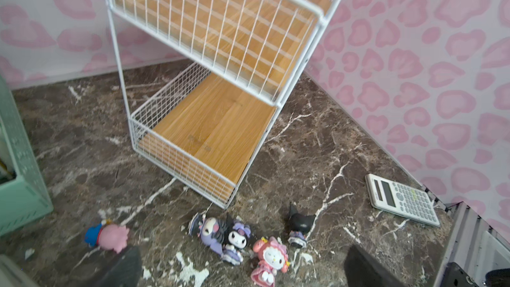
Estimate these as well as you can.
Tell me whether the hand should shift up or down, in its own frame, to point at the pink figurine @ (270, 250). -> Down
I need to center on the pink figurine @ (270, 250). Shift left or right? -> Right
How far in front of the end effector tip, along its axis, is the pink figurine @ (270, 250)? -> 15.0 cm
